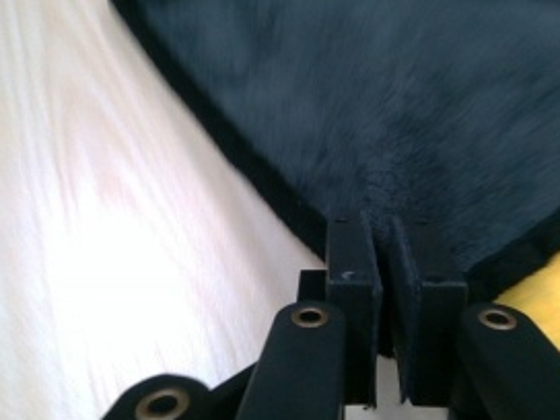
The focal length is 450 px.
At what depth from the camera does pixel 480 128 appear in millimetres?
155

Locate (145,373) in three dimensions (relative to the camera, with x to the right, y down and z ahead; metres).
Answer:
(-0.036, 0.044, 0.125)

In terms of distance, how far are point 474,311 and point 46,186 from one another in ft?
0.45

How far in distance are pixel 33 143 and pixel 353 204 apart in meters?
0.11

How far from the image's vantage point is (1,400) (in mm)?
124

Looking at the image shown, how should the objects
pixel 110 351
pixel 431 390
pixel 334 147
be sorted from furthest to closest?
pixel 334 147, pixel 110 351, pixel 431 390

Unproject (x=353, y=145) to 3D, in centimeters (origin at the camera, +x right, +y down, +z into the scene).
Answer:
(2.5, -2.2, 15.1)

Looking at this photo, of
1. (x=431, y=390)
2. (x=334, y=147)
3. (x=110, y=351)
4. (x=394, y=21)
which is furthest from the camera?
(x=394, y=21)

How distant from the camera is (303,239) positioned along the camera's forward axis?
130 millimetres

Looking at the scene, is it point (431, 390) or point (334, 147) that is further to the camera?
point (334, 147)

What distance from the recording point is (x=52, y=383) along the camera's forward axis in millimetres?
125

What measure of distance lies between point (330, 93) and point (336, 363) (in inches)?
4.76

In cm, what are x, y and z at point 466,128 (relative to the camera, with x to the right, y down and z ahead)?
(6.7, -2.9, 15.5)

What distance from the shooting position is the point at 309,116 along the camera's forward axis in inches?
6.25

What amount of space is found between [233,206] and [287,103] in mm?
44

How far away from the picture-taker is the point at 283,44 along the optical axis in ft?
0.56

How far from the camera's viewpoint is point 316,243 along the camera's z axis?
0.12 m

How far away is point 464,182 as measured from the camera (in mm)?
143

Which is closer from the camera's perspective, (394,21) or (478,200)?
(478,200)

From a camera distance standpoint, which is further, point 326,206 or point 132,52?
point 132,52

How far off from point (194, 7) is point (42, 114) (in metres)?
0.07

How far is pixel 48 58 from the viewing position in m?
0.18
